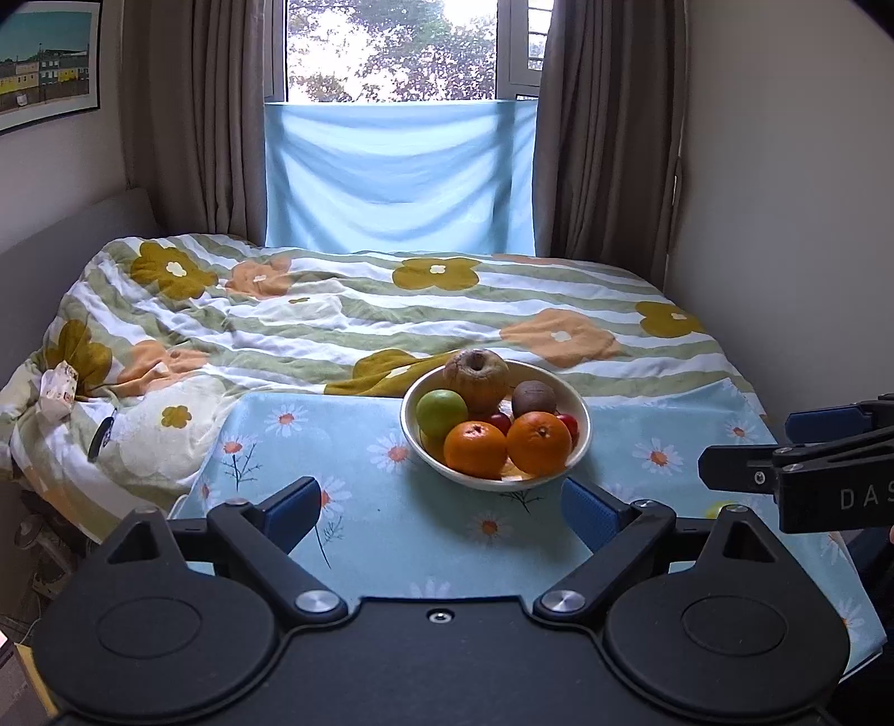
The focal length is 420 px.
Q1. camera to the small green fruit near (442, 409) distance pls
A1. The distance from the camera to the small green fruit near (442, 409) is 16 inches.

Q2. camera to the bowl distance pls
A2. The distance from the camera to the bowl is 18 inches.

Q3. camera to the orange near (538, 439) distance pls
A3. The distance from the camera to the orange near (538, 439) is 14 inches.

Q4. camera to the kiwi distance pls
A4. The distance from the camera to the kiwi is 17 inches.

Q5. I need the width of the orange near (538, 439).
A5. A gripper closing on the orange near (538, 439) needs an opening of about 2 inches.

